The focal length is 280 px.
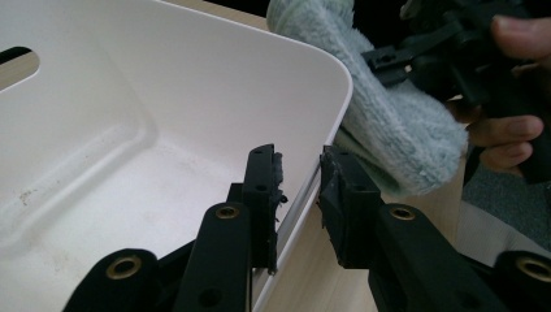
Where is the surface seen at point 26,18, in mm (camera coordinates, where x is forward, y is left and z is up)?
(222, 197, 109)

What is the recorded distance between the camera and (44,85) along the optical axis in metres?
0.248

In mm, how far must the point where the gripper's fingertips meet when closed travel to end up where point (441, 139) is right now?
105

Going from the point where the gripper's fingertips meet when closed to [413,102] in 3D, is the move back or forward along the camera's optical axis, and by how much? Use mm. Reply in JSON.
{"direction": "forward", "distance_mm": 60}

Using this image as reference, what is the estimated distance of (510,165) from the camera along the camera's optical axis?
0.185 meters

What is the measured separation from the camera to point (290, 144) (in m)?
0.245

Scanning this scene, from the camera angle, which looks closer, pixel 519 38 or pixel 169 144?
pixel 519 38

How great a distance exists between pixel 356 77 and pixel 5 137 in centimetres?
29.6

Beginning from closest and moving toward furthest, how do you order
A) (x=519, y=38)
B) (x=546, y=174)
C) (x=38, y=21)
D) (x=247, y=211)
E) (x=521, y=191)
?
1. (x=247, y=211)
2. (x=519, y=38)
3. (x=546, y=174)
4. (x=38, y=21)
5. (x=521, y=191)

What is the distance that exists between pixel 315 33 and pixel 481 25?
3.71 inches

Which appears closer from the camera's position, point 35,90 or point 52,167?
point 35,90

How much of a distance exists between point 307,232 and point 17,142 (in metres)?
0.272

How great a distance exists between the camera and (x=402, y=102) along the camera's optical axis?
0.173 meters

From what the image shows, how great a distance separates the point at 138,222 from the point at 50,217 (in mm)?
80

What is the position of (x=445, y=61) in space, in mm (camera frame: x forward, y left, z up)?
(167, -101, 56)

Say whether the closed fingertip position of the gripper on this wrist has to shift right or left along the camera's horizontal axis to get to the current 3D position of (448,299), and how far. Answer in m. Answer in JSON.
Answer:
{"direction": "right", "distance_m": 0.019}

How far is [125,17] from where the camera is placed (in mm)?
226

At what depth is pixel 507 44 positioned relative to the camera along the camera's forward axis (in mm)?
155

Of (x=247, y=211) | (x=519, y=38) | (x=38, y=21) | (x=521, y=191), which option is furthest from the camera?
(x=521, y=191)

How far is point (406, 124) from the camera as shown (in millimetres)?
166

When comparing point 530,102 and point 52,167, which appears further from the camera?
point 52,167

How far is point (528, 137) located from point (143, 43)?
288mm

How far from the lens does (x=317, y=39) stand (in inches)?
7.13

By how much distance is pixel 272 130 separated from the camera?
248 mm

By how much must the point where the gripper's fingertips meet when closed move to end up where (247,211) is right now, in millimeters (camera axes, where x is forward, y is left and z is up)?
(-42, 17, -6)

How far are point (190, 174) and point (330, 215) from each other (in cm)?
22.3

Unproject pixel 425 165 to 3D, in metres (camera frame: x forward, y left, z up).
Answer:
(0.165, -0.088, -0.006)
